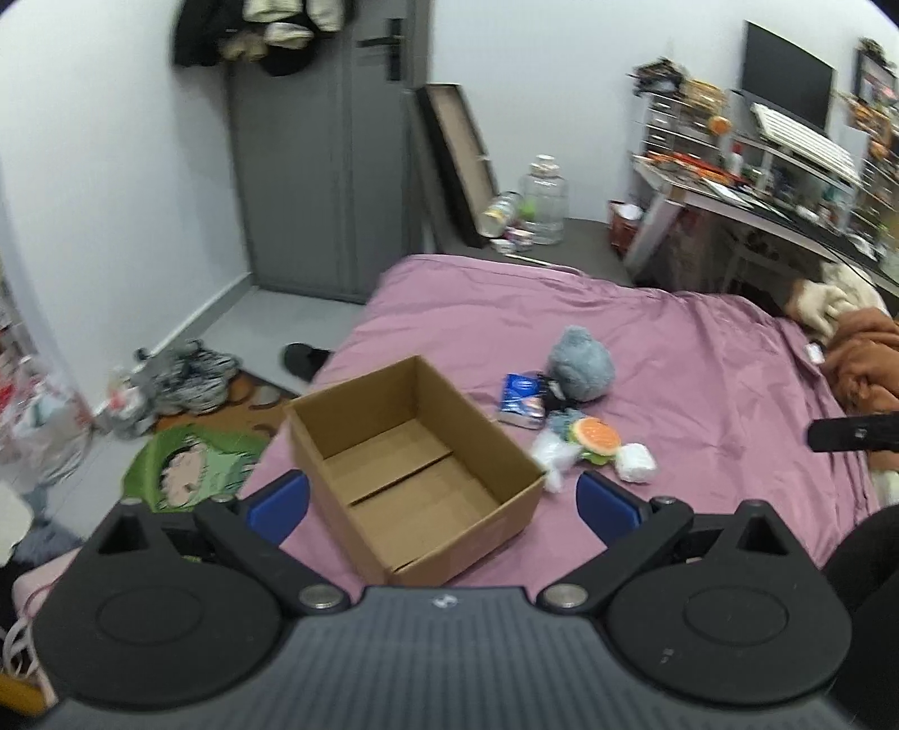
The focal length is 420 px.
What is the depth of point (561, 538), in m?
0.39
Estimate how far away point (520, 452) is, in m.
0.36
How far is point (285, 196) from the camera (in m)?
1.42
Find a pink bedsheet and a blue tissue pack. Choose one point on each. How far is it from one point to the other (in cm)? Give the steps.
Pink bedsheet: pixel (719, 386), depth ≈ 53.3 cm
Blue tissue pack: pixel (520, 404), depth ≈ 51.1 cm
Difference in the image plane ≈ 32.3 cm
Depth difference = 53.3 − 51.1 = 2.2 cm
Total distance = √(difference in the image plane² + depth difference²) = √(32.3² + 2.2²) = 32.4 cm
